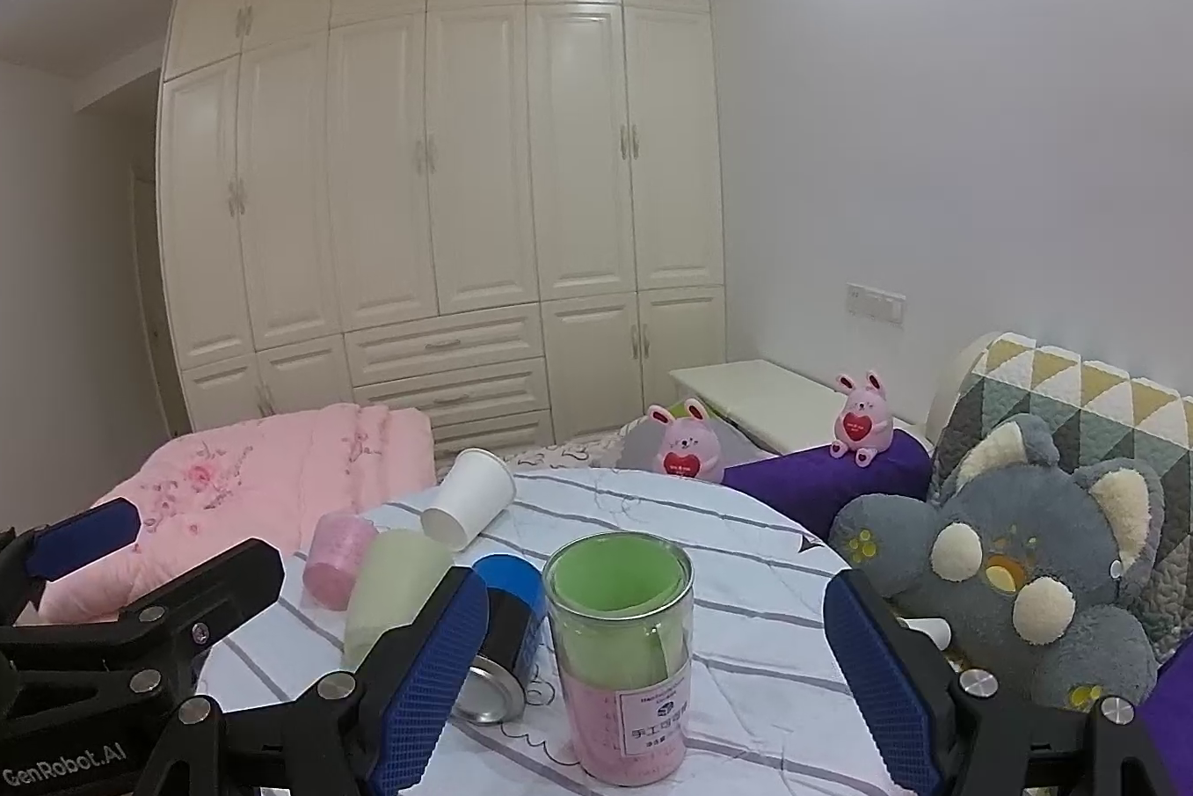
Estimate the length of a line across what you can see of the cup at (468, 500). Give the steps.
Physical size ≈ 6.1 cm
Endpoints: (441, 482), (494, 517)
Apparent size = √((494 − 441)² + (517 − 482)²) = 64 px
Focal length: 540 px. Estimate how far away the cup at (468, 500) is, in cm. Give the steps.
Depth = focal length × physical size / apparent size = 540 × 6.1 / 64 = 51.5 cm
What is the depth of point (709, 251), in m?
2.21
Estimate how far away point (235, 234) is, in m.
1.53
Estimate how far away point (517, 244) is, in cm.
195.4
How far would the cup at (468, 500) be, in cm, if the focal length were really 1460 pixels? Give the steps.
Depth = focal length × physical size / apparent size = 1460 × 6.1 / 64 = 139.2 cm
